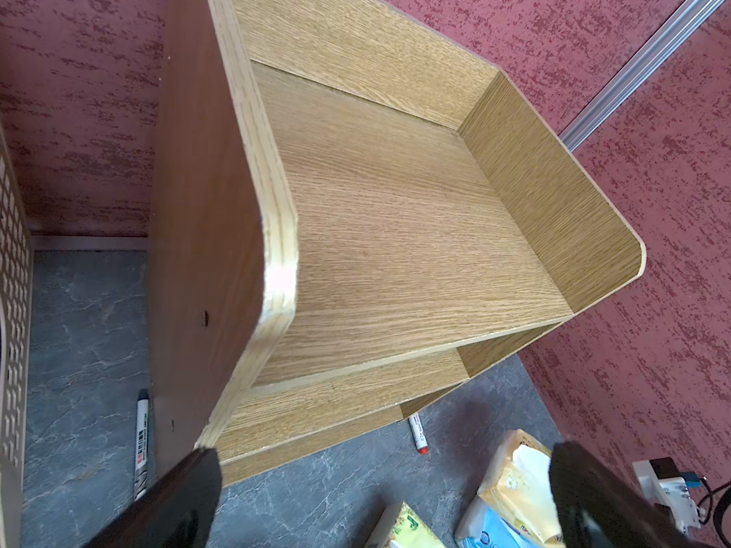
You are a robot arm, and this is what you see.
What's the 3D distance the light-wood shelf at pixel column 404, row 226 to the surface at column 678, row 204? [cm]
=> roughly 61.1 cm
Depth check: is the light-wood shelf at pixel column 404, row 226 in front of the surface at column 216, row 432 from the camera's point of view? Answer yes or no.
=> no
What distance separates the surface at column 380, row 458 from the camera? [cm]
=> roughly 49.7 cm
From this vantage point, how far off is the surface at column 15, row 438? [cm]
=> roughly 32.7 cm
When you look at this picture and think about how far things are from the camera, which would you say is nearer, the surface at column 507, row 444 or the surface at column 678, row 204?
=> the surface at column 507, row 444
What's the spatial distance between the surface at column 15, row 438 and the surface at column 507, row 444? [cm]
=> roughly 52.5 cm
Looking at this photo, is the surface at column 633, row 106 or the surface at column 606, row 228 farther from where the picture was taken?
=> the surface at column 633, row 106
